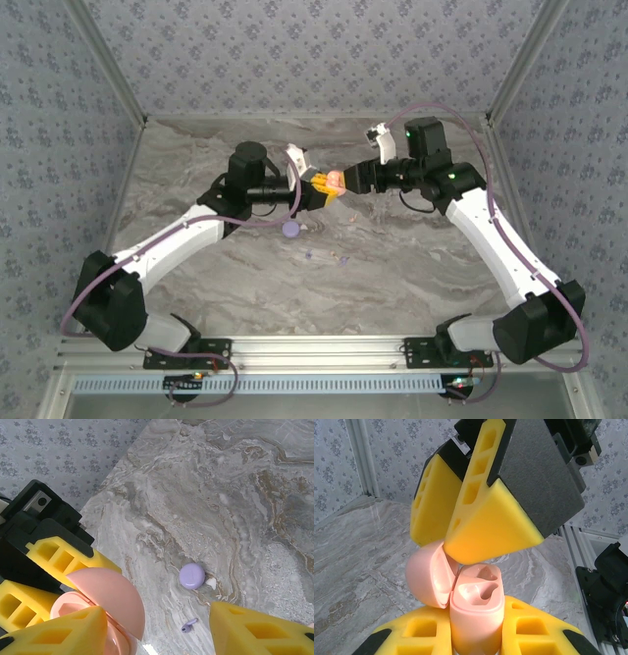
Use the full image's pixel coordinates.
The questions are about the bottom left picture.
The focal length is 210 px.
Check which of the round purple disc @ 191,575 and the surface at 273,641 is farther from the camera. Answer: the round purple disc @ 191,575
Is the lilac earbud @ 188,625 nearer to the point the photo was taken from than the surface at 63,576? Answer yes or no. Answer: no
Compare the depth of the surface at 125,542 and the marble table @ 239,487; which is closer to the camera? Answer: the marble table @ 239,487
